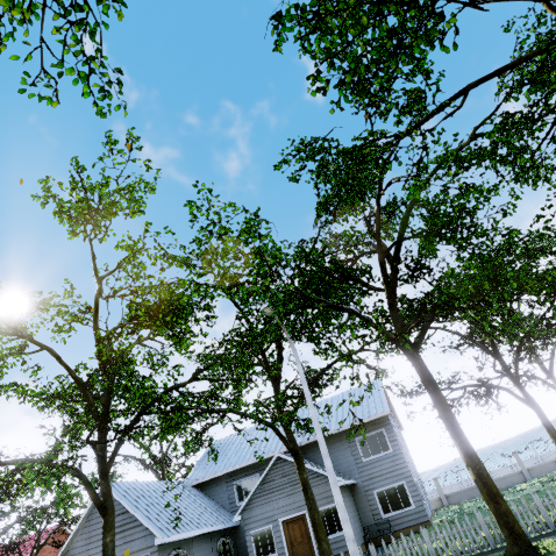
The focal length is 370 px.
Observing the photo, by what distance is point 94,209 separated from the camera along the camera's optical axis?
12.5 metres

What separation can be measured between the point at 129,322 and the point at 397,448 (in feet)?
58.8

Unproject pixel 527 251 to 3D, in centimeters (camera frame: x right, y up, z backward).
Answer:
(1132, 127, -1662)

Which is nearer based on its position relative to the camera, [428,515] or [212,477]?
[428,515]

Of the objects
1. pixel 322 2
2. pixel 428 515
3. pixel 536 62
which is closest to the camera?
pixel 322 2

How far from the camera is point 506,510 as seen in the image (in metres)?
11.1

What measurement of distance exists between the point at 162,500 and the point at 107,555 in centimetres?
802

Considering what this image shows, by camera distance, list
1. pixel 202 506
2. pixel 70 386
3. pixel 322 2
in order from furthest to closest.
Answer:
pixel 202 506 > pixel 70 386 > pixel 322 2

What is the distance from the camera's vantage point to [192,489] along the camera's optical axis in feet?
88.5

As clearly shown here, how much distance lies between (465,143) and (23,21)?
553 inches

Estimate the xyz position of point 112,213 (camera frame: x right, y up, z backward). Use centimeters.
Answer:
(-589, 238, -1324)

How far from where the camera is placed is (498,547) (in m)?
13.2

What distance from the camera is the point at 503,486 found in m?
30.6

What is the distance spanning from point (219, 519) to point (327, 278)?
1773 centimetres

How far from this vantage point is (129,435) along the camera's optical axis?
15.6 m

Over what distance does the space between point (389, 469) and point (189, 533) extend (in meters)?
12.0

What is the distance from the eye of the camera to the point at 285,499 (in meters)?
22.5

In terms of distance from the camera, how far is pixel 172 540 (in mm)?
19361

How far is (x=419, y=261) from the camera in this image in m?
16.1

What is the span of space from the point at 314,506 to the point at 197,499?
452 inches

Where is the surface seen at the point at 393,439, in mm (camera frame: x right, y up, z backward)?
(7384, -10053, -24376)

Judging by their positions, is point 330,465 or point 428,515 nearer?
point 330,465

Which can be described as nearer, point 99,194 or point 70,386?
point 99,194
